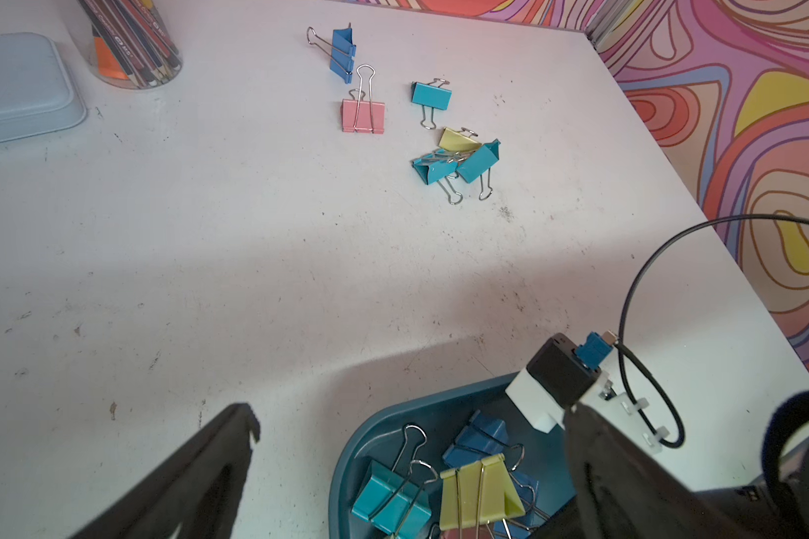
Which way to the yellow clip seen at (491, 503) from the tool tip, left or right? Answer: right
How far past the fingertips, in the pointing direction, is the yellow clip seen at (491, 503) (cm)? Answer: 5.8 centimeters
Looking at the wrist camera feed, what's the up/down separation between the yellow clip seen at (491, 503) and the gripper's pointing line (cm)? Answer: down by 15.7 centimeters
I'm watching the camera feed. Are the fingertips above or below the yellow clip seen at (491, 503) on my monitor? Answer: above
